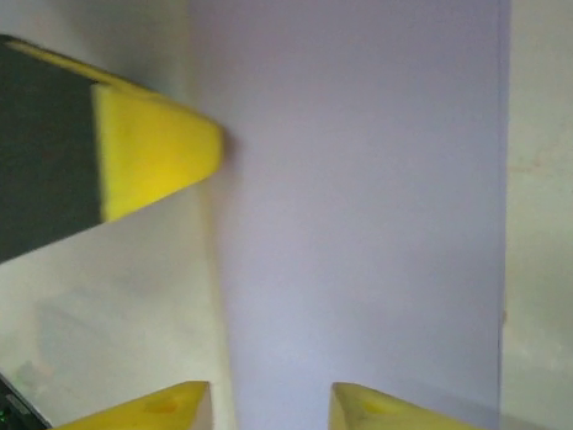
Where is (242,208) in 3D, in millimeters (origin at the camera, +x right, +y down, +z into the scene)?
(-15, -2, 163)

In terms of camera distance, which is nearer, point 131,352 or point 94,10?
point 94,10

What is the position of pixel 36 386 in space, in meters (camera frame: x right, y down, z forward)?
(-0.202, 0.138, 0.376)

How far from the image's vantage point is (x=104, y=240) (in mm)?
238

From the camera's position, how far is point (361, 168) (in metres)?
0.13

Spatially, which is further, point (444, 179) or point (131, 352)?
point (131, 352)

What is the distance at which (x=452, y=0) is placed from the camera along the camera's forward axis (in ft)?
0.34

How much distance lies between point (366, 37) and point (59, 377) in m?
0.32

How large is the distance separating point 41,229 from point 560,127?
123mm

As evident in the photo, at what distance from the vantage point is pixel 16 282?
1.151 ft

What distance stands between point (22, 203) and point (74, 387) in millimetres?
239

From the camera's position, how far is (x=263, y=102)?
0.481 feet

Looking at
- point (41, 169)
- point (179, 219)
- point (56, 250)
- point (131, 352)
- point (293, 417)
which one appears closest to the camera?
point (41, 169)

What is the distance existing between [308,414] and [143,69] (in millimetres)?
140

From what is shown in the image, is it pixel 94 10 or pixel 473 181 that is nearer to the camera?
pixel 473 181

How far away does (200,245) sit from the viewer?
184 millimetres

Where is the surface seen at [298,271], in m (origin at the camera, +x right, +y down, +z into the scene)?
(0.004, 0.018, 0.152)

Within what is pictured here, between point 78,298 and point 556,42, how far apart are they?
0.27 meters

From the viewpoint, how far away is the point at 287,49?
0.14 metres

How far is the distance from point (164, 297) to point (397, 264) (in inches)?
4.70

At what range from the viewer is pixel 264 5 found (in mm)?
138

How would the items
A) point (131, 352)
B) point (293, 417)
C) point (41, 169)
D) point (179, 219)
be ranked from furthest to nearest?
1. point (131, 352)
2. point (179, 219)
3. point (293, 417)
4. point (41, 169)

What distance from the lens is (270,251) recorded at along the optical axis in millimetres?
158
